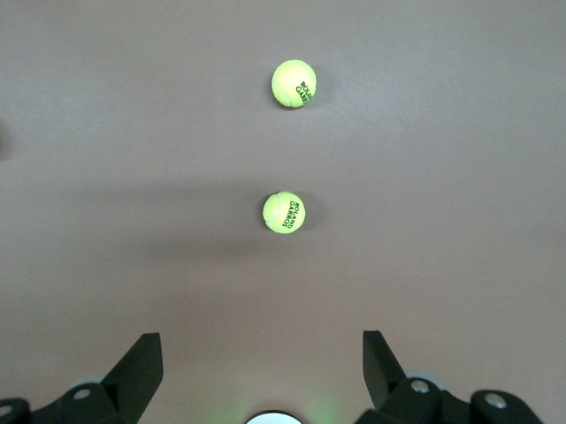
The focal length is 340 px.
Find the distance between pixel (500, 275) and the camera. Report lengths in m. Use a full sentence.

From where the picture was taken, pixel (500, 275) is about 0.614 m away.

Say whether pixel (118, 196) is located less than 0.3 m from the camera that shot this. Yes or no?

No

